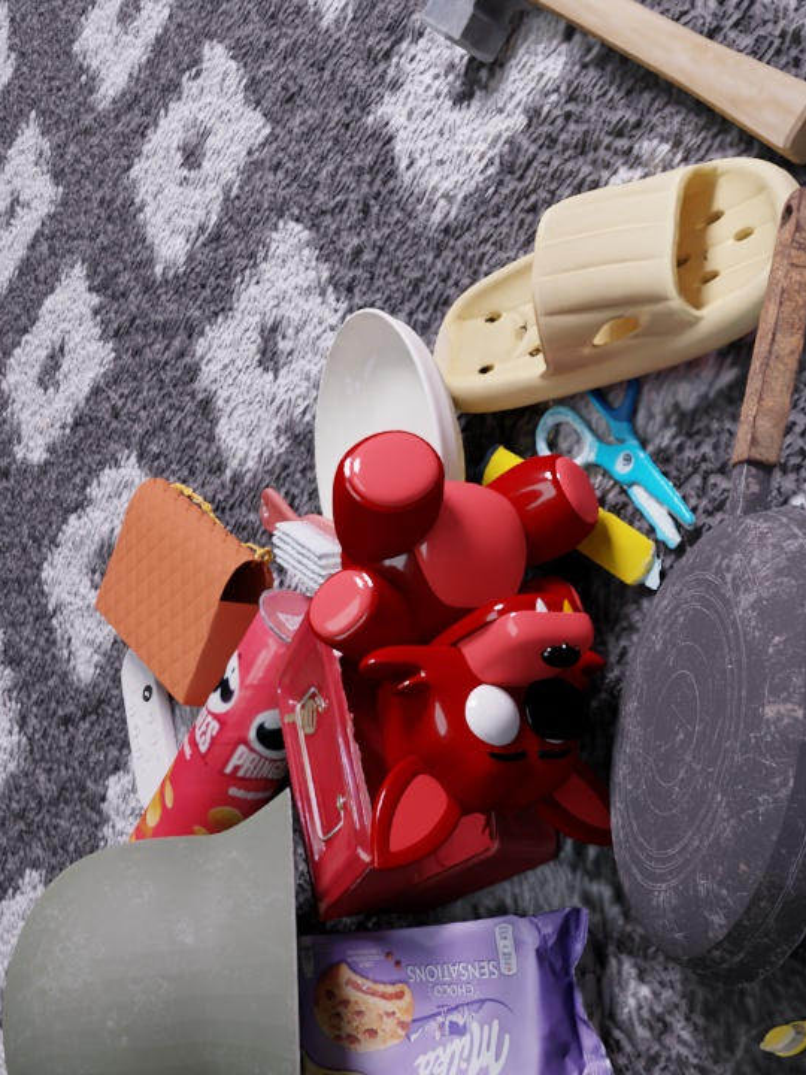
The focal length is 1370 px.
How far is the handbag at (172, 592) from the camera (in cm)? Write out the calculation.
Opposite edges: (208, 503), (128, 647)
Physical span across the line of sight: about 11.7 cm
Apparent span = sqrt((208 - 128)^2 + (647 - 503)^2) = 165 px
Depth = focal length * physical span / apparent span = 1370 * 11.7 / 165 = 97.1 cm
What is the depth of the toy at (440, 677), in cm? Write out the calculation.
Opposite edges: (404, 430), (404, 867)
Physical span across the line of sight: about 21.2 cm
Apparent span = 867 - 430 = 437 px
Depth = focal length * physical span / apparent span = 1370 * 21.2 / 437 = 66.5 cm
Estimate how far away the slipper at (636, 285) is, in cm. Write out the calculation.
Opposite edges: (439, 331), (775, 241)
Physical span across the line of sight: about 18.5 cm
Apparent span = sqrt((775 - 439)^2 + (331 - 241)^2) = 348 px
Depth = focal length * physical span / apparent span = 1370 * 18.5 / 348 = 72.8 cm
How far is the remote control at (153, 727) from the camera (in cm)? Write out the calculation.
Opposite edges: (126, 648), (146, 805)
Physical span across the line of sight: about 11.8 cm
Apparent span = sqrt((146 - 126)^2 + (805 - 648)^2) = 158 px
Depth = focal length * physical span / apparent span = 1370 * 11.8 / 158 = 102.3 cm
